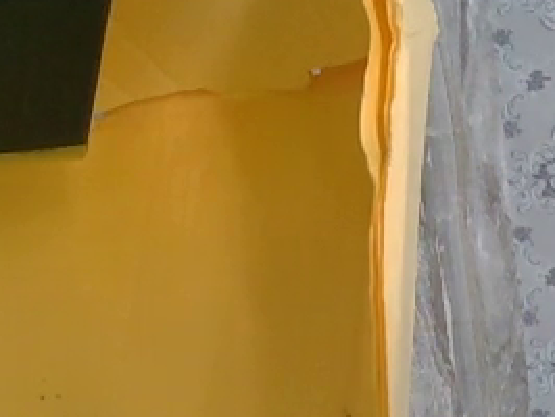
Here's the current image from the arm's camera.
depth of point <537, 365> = 48.5 cm
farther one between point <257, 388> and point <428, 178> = point <428, 178>
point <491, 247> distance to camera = 42.8 cm
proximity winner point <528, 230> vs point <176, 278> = point <176, 278>
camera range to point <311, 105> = 15.0 cm
